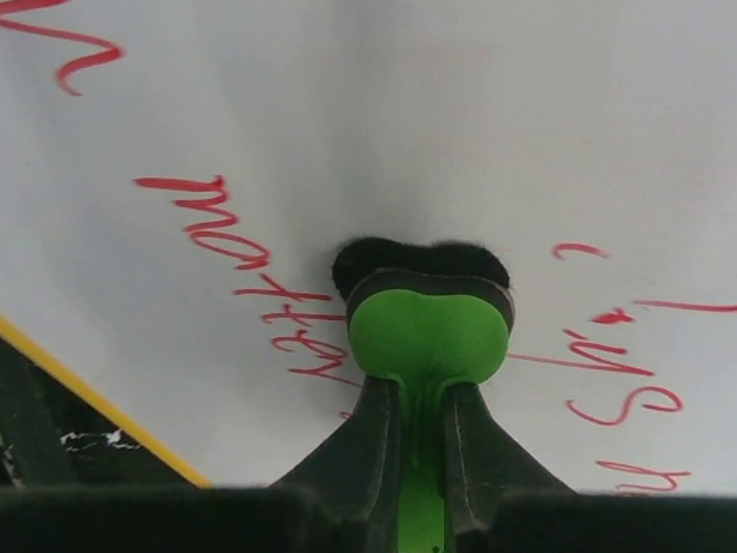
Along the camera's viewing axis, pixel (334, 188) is 13cm out.
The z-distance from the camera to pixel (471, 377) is 12cm.
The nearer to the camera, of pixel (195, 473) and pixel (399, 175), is pixel (399, 175).
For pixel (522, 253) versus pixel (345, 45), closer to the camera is pixel (345, 45).
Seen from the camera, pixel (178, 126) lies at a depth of 12cm.
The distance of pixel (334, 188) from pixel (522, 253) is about 4cm.
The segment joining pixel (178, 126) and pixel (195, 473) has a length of 15cm.
